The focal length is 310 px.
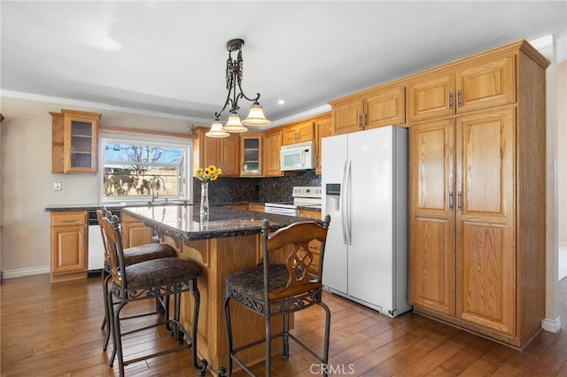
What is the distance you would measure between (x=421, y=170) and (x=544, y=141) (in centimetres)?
96

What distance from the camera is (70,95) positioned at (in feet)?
13.4

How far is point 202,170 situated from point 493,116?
2358 millimetres

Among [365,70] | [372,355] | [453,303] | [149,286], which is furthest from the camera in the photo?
[365,70]

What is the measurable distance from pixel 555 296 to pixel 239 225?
2685 mm

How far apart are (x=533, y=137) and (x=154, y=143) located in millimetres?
4816

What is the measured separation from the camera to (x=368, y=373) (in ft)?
6.44

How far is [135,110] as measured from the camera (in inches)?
189

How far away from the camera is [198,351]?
219 centimetres

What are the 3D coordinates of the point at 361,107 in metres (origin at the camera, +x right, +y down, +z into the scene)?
(0.84, -0.86, 3.30)

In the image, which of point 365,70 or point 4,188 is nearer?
point 365,70

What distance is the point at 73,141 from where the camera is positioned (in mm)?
4207

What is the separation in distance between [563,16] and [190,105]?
164 inches

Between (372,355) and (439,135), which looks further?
(439,135)

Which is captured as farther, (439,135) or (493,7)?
(439,135)

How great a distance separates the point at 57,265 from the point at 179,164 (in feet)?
7.42

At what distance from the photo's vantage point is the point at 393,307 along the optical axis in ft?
9.18

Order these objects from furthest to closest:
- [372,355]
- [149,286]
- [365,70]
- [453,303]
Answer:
[365,70] → [453,303] → [372,355] → [149,286]

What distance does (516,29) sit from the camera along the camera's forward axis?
2.38 metres

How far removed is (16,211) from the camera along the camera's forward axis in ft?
13.2

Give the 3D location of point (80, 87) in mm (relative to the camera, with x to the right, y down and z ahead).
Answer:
(-2473, -1234, 3764)

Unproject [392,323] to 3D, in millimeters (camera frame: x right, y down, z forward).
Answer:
(952, 1175, 2691)

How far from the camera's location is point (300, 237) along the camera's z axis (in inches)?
61.3
